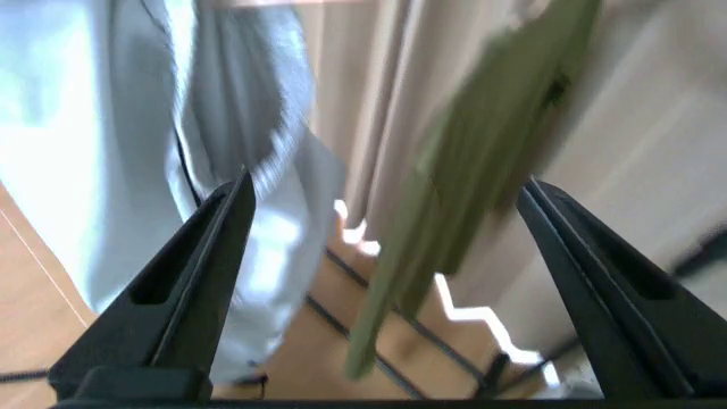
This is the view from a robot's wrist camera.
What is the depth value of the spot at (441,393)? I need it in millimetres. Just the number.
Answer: 984
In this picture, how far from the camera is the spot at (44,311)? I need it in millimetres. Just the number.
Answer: 1034
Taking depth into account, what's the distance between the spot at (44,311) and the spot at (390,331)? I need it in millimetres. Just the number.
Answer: 982
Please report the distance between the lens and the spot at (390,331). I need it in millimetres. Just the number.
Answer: 1067
